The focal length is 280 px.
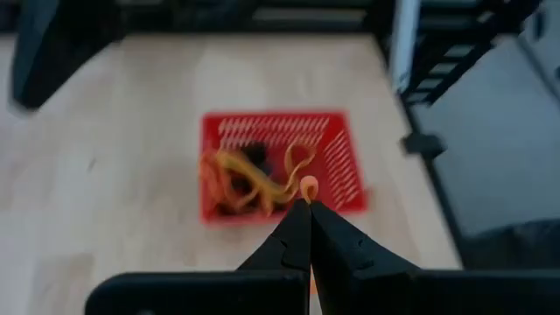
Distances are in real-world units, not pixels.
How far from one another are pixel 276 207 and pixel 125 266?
0.150 m

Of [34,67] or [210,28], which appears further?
[210,28]

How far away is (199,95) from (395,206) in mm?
265

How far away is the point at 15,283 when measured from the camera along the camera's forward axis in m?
0.246

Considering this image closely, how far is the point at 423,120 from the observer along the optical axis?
37.0 cm

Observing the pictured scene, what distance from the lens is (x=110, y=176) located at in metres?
0.294

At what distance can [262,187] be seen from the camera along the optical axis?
26.5 centimetres

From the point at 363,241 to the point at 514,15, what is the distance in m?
0.607

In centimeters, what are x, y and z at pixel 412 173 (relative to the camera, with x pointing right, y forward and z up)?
(15.6, 33.7, -1.5)

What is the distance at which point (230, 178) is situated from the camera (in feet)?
0.876

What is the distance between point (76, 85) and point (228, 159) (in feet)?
0.739

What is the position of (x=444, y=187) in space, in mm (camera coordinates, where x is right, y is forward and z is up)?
(195, 336, -32)

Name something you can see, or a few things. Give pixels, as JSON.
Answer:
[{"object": "orange rubber band", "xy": [308, 185]}]

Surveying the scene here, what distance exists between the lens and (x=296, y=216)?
0.290ft

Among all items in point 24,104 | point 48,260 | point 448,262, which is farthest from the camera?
point 448,262

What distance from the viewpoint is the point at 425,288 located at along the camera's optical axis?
0.113 feet

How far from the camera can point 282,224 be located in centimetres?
8.2

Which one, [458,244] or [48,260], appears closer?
[48,260]
